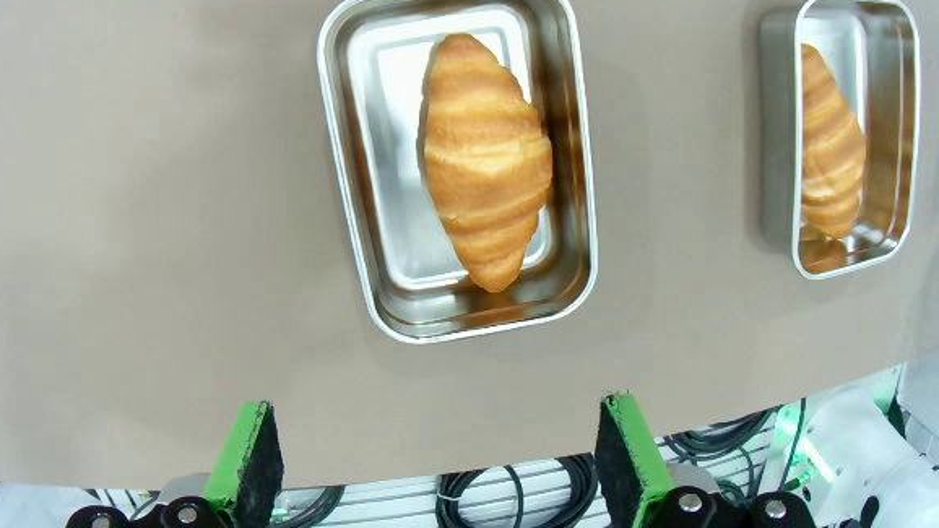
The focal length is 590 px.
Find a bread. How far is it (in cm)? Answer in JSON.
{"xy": [486, 145], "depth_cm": 29.2}
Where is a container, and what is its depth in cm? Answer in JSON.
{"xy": [377, 38], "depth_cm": 31.5}
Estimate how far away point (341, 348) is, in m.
0.377
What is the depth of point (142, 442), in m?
0.394
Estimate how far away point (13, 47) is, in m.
0.294
